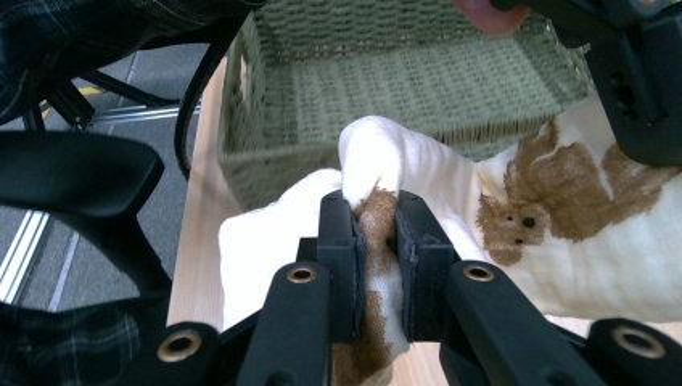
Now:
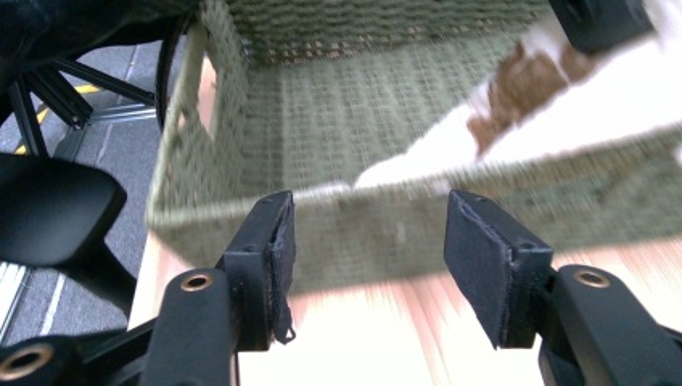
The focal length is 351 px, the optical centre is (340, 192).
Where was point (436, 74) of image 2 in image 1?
[423, 73]
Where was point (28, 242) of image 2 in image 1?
[92, 197]
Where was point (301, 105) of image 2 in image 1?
[311, 96]
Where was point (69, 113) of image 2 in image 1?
[73, 113]
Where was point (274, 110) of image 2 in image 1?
[288, 99]
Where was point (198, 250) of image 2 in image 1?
[248, 184]
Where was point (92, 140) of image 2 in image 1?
hidden
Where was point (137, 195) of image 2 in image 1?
hidden
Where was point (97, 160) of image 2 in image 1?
hidden
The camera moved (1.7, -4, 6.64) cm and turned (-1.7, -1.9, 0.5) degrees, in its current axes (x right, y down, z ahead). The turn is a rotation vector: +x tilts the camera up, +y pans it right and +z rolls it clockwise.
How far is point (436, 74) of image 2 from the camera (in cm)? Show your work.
Match in image 1: (423, 73)
Lens distortion: small
With the camera's turn undone = (423, 73) rotated by (1.7, 1.9, -0.5) degrees = (435, 59)
Parallax in y = 59 - 74 = -15 px
Pixels from centre = 59 - 192 = -133 px
Depth = (focal length * move down - pixels from centre * move ahead) / parallax = (351 * (-4) - (-133) * 6.64) / (-15) = (-1404 - (-883.12)) / (-15) = -520.88 / (-15) = 34.7 cm
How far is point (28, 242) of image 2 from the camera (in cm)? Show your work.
Match in image 1: (92, 197)
Lens distortion: small
With the camera's turn undone = (92, 197) rotated by (1.7, 1.9, -0.5) degrees = (109, 189)
Parallax in x = 109 - 28 = 81 px
Pixels from centre = 109 - 340 = -231 px
Depth = (focal length * move right - pixels from centre * move ahead) / parallax = (351 * 1.7 - (-231) * 6.64) / 81 = (596.7 - (-1533.84)) / 81 = 2130.54 / 81 = 26.3 cm
